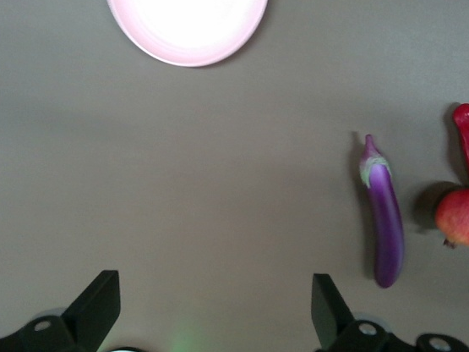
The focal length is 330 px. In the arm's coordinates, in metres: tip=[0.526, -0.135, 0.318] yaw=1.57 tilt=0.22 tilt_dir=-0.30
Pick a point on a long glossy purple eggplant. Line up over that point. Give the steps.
Long glossy purple eggplant: pixel (373, 164)
Going straight down, the gripper lands at: (243, 144)
Gap right in the picture ≈ 0.174 m
Gap up in the picture ≈ -0.020 m
Picture right, in the arm's axes = (cos(yaw), sin(yaw)) = (cos(1.57), sin(1.57)) = (0.001, 1.000)
Picture up, in the arm's axes = (-sin(yaw), cos(yaw)) = (-1.000, 0.001)
Move = gap right * picture right + gap up * picture up = 0.174 * (0.001, 1.000) + (-0.020) * (-1.000, 0.001) = (0.020, 0.174) m
Target = tip + move = (0.526, -0.135) + (0.020, 0.174) = (0.546, 0.039) m
Length of the move = sqrt(0.020^2 + 0.174^2) = 0.175 m
Lined up before moving (within 0.02 m)? 0.175 >= 0.02, so no
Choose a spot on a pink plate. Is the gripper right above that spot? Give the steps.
Pink plate: pixel (189, 12)
Going straight down, the gripper lands at: (243, 144)
Gap right in the picture ≈ -0.064 m
Gap up in the picture ≈ 0.175 m
Picture right, in the arm's axes = (cos(yaw), sin(yaw)) = (cos(1.57), sin(1.57)) = (0.001, 1.000)
Picture up, in the arm's axes = (-sin(yaw), cos(yaw)) = (-1.000, 0.001)
Move = gap right * picture right + gap up * picture up = -0.064 * (0.001, 1.000) + 0.175 * (-1.000, 0.001) = (-0.175, -0.064) m
Target = tip + move = (0.526, -0.135) + (-0.175, -0.064) = (0.351, -0.199) m
Length of the move = sqrt((-0.175)^2 + (-0.064)^2) = 0.186 m
Lined up (within 0.02 m)? 0.186 >= 0.02, so no
